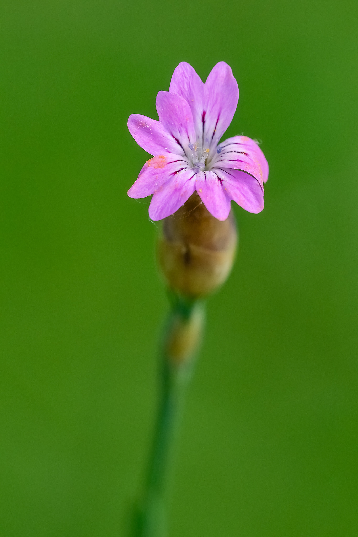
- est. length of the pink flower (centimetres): 1.1
